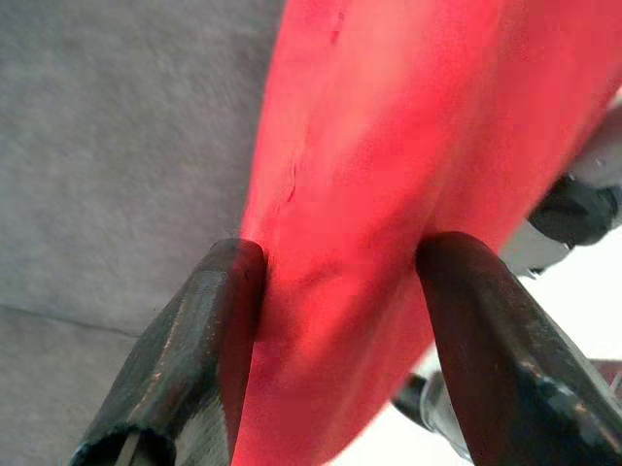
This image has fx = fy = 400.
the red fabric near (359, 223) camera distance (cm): 7.4
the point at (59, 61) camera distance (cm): 37.4
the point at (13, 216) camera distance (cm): 33.4
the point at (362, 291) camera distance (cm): 8.1
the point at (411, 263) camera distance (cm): 8.6
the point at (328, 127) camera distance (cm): 7.3
